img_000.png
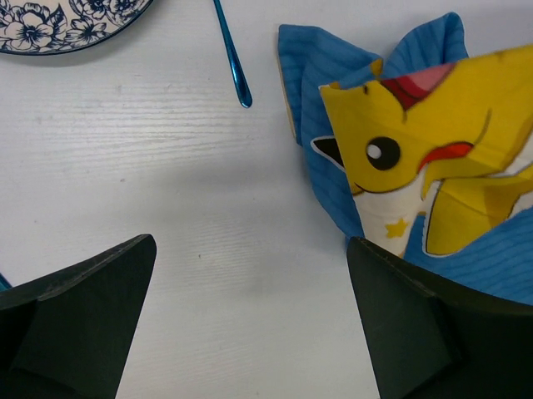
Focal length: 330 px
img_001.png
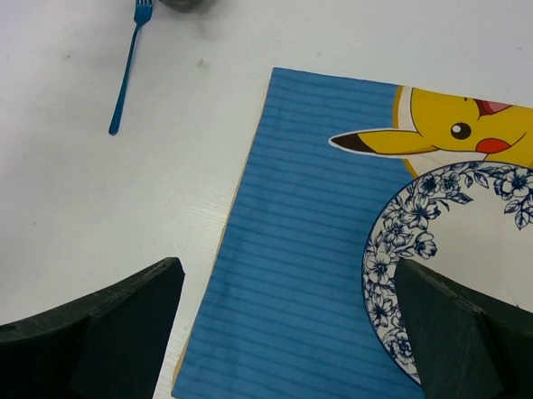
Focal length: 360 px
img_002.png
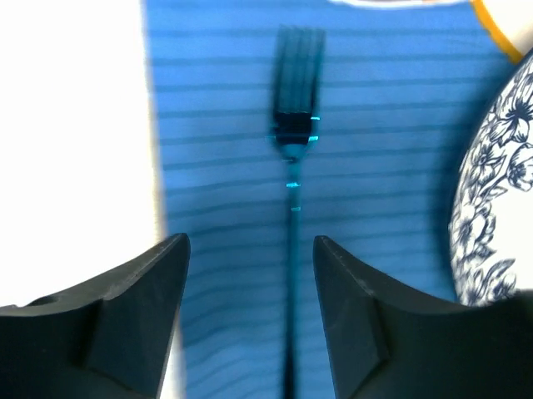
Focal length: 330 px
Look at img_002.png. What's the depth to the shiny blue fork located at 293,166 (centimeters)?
About 16.4 centimeters.

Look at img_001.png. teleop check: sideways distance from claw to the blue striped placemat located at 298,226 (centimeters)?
Approximately 1.1 centimeters to the right.

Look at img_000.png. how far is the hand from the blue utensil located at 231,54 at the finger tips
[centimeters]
About 19.2 centimeters.

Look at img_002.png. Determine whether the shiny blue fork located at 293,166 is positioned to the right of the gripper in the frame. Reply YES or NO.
YES.

